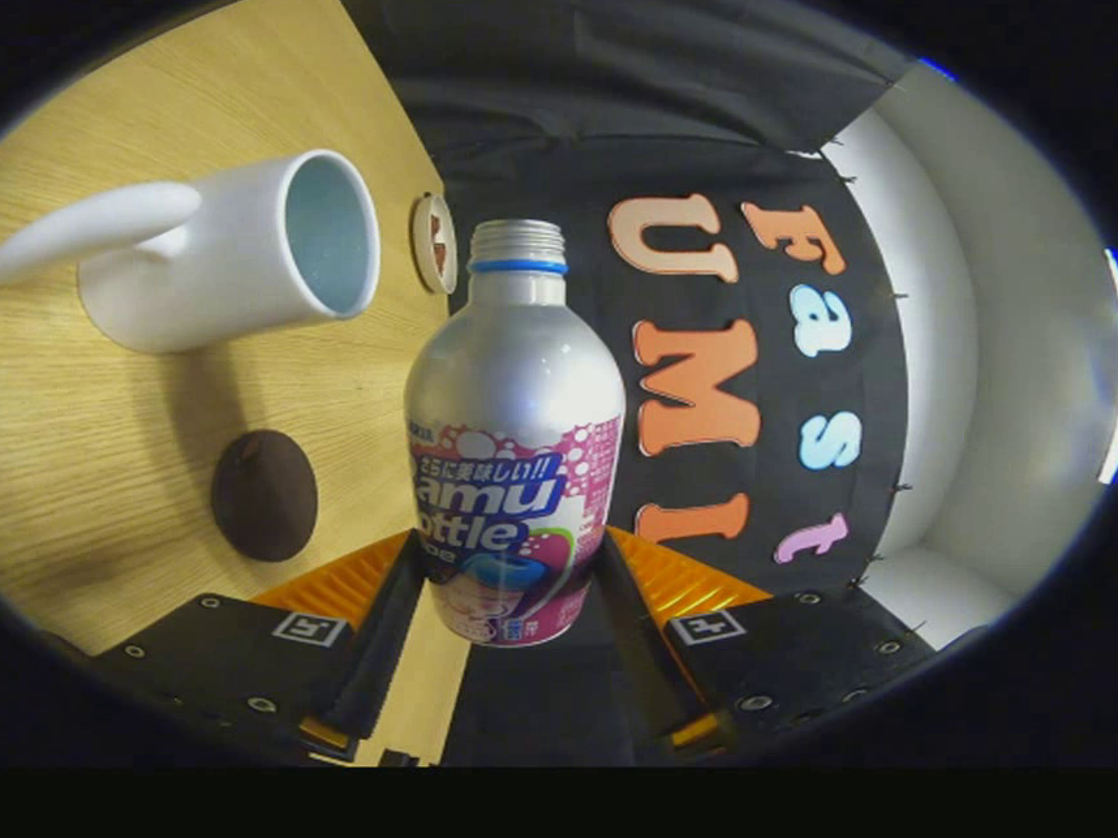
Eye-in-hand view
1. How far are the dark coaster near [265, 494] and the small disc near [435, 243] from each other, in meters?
0.520 meters
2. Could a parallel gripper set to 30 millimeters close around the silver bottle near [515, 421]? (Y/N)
N
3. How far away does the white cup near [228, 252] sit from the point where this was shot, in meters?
0.102 meters
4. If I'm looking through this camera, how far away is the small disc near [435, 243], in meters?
0.622 meters
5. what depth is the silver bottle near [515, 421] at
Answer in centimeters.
10.1 centimeters
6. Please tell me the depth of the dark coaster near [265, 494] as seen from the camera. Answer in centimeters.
22.1 centimeters
